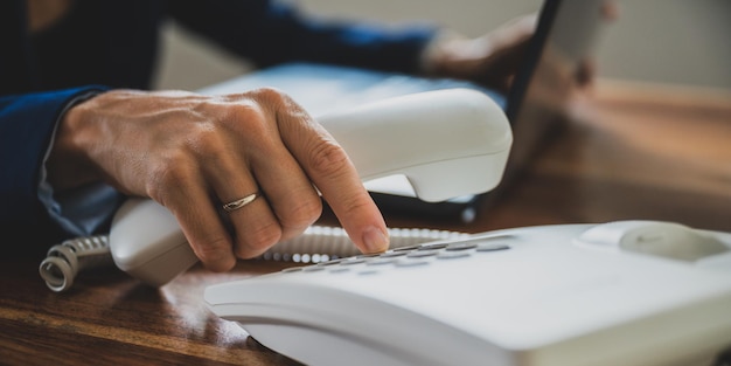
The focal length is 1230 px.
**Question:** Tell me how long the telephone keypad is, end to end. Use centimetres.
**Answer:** 9.5 centimetres

